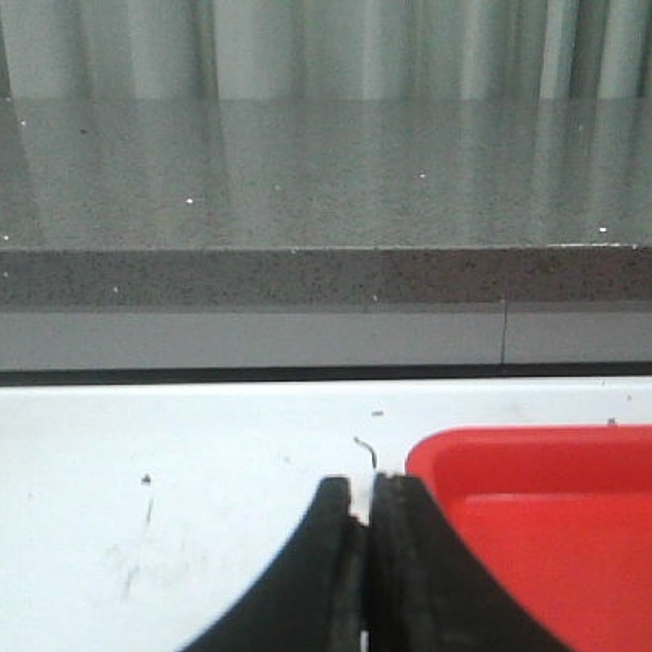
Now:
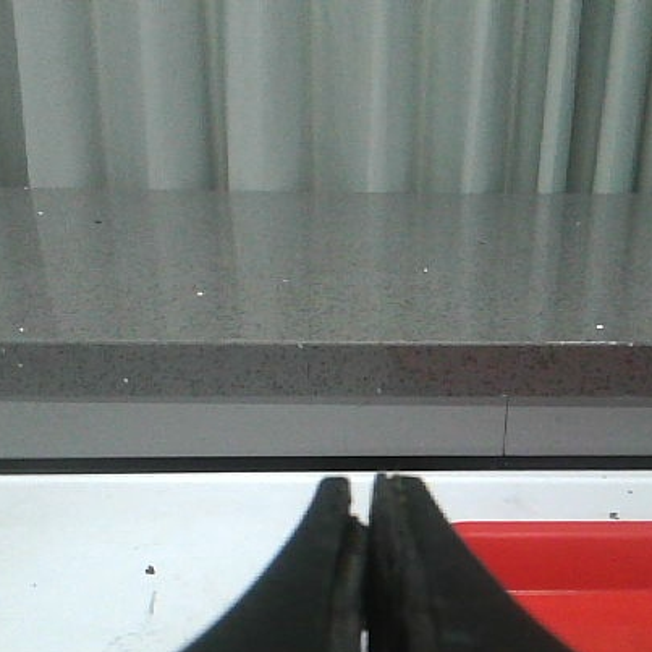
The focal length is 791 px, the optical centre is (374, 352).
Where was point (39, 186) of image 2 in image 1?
[22, 97]
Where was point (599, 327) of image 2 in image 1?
[602, 230]
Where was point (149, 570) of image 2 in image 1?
[146, 479]
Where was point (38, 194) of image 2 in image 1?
[20, 105]
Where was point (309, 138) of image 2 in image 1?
[301, 41]
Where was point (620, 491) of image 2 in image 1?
[619, 396]
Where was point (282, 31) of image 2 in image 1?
out of view
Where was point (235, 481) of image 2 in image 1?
[230, 391]
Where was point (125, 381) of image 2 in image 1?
[114, 289]
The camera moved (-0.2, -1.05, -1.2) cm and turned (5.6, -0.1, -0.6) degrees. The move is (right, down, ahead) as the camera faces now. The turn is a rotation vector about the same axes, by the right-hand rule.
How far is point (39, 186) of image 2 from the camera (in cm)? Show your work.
Same point in image 1: (22, 97)
Lens distortion: small
With the camera's turn undone = (22, 97) rotated by (-5.6, 0.1, 0.6) degrees = (35, 177)
Shift in y = 177 - 186 = -9 px, too small to triangulate
Depth: about 109.1 cm
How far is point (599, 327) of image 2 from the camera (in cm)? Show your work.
Same point in image 1: (602, 230)
Lens distortion: small
With the camera's turn undone = (602, 230) rotated by (-5.6, 0.1, 0.6) degrees = (602, 311)
Shift in y = 311 - 327 = -16 px
Pixels from centre = 311 - 352 = -41 px
Depth = (focal length * move down - pixels from centre * move ahead) / shift = (791 * (-1.05) - (-41) * (-1.2)) / (-16) = (-830.55 - 49.2) / (-16) = -879.75 / (-16) = 55.0 cm
